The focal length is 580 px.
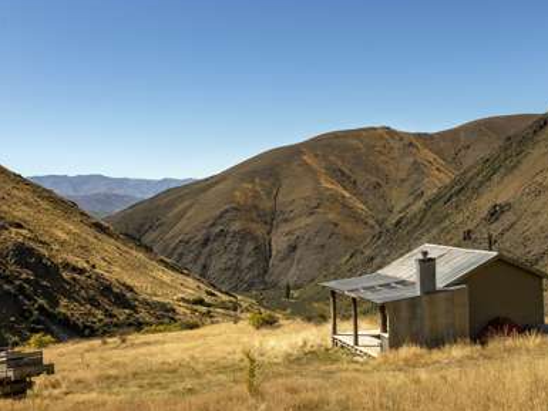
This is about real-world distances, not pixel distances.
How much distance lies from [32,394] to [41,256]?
3252cm

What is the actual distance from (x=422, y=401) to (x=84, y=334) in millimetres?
41224

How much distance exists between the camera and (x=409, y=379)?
11.2 m

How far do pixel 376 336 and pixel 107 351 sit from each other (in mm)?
14443

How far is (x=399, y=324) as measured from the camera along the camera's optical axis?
22846mm

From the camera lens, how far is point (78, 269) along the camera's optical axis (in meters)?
51.6

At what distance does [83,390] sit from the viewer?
19126 millimetres

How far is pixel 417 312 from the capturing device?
908 inches

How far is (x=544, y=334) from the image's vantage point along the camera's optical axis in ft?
75.3

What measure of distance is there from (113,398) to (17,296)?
32.2 metres

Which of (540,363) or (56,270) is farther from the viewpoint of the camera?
(56,270)

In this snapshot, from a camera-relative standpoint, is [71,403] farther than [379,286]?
No

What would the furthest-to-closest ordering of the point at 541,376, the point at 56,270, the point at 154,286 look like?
the point at 154,286
the point at 56,270
the point at 541,376

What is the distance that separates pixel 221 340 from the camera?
104ft

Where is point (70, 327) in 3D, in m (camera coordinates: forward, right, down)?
(45.31, -14.87, 9.12)

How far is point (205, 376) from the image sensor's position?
19.8 m

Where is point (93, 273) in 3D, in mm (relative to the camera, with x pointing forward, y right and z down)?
(52159, -15267, 5896)

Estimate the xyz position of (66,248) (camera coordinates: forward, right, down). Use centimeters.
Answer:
(5461, -1830, 384)

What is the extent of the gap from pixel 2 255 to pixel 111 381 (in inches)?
1187

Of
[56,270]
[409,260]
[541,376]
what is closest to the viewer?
[541,376]

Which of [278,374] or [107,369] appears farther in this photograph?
[107,369]

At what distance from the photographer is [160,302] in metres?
53.6

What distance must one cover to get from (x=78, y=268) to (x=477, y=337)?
37.3 metres
